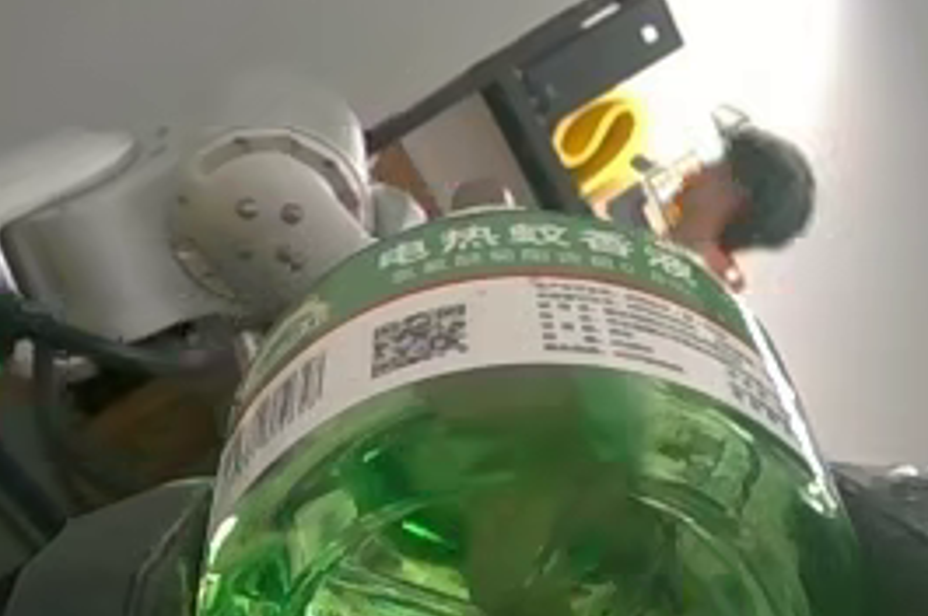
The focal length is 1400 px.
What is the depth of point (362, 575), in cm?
8.9
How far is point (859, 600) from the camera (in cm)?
8.8
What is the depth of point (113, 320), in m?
0.368
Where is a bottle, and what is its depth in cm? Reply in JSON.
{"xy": [509, 614], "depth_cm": 8.9}
